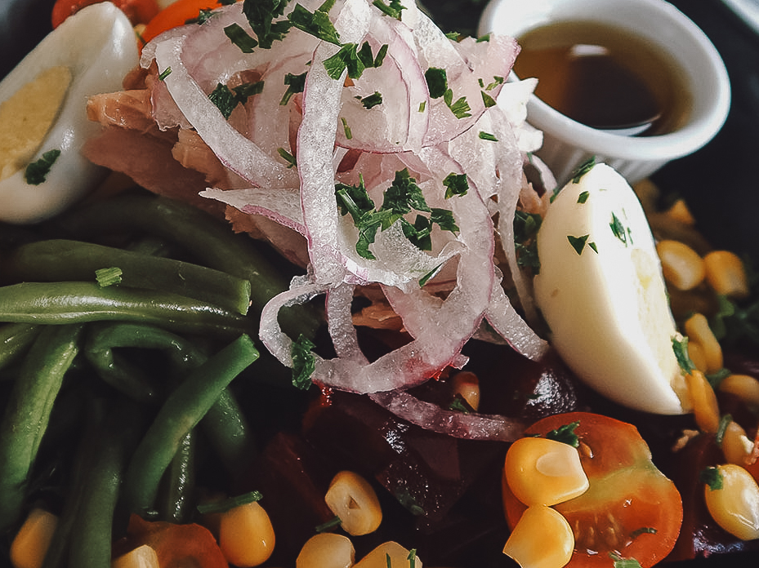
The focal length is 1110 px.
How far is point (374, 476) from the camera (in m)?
0.22
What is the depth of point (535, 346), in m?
0.23
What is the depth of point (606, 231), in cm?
23.4
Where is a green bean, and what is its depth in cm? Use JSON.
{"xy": [105, 308], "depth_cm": 22.9}
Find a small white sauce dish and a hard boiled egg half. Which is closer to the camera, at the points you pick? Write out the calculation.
Small white sauce dish: pixel (640, 23), depth ~ 29.1 cm
Hard boiled egg half: pixel (609, 293), depth ~ 22.7 cm
Depths: 22.7 < 29.1
Answer: hard boiled egg half
